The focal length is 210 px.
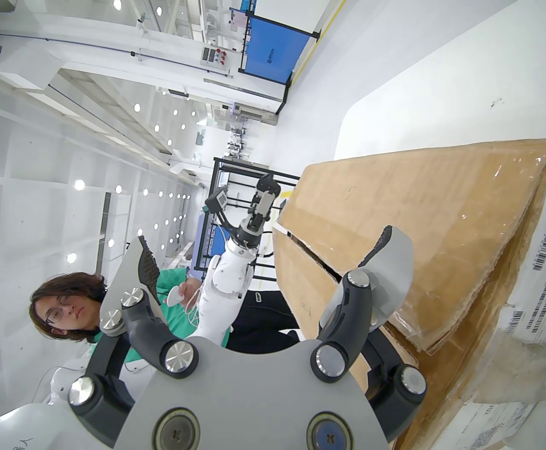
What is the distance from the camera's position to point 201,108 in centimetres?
547.0

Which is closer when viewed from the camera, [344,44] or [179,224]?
[344,44]

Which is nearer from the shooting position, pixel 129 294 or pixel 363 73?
pixel 129 294

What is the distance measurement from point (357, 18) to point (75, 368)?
3094 millimetres

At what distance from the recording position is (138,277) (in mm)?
90

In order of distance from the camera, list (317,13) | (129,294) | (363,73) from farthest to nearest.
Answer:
1. (317,13)
2. (363,73)
3. (129,294)

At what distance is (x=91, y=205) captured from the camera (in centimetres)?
434.8

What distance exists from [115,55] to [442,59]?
441.3 centimetres

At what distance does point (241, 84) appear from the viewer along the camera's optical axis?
12.672 ft

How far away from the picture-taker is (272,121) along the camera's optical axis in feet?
15.323

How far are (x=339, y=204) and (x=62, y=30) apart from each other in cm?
465.1

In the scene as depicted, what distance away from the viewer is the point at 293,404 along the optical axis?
0.050m

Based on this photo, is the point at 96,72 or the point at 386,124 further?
the point at 96,72

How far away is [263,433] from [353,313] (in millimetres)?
44

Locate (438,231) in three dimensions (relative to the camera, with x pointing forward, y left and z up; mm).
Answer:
(126, -115, -8)

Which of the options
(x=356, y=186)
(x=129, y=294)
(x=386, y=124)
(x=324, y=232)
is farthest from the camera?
(x=386, y=124)

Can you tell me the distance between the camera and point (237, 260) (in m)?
0.465

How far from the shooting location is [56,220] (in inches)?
146.51

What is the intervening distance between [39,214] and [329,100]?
195.32 inches

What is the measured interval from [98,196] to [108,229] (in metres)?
0.774

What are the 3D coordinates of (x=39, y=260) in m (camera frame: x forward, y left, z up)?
(3.486, 3.933, -0.750)

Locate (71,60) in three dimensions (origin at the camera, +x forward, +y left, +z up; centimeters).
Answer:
(285.7, 286.2, 240.4)

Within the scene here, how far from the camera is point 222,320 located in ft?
1.686
